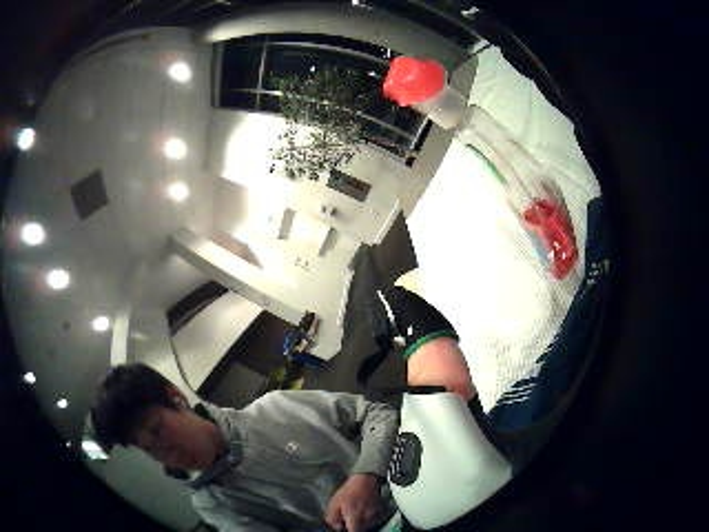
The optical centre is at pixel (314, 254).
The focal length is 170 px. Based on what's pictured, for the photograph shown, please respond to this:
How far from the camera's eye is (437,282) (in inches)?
12.19

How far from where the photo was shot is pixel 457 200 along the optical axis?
0.314 metres

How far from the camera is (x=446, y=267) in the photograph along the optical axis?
0.298 m

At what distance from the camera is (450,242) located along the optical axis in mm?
306

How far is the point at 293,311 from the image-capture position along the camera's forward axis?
2.540m

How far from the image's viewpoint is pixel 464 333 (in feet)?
0.628

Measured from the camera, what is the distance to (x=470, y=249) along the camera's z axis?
241 mm

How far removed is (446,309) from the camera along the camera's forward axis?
254 mm

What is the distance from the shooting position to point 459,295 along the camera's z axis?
0.766 ft
